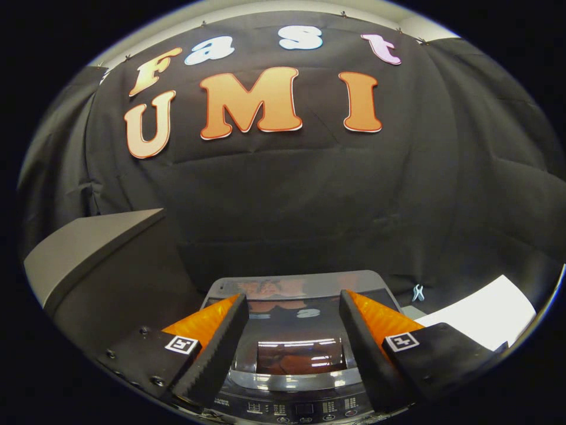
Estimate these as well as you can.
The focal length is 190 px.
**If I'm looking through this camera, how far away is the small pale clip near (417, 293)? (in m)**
0.930 m

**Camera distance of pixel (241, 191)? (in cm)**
72.8 cm

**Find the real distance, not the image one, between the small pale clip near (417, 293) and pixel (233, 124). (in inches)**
57.7 in

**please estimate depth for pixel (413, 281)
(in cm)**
94.0 cm

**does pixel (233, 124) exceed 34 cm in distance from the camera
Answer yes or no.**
yes

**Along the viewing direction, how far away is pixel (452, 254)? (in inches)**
29.8 in

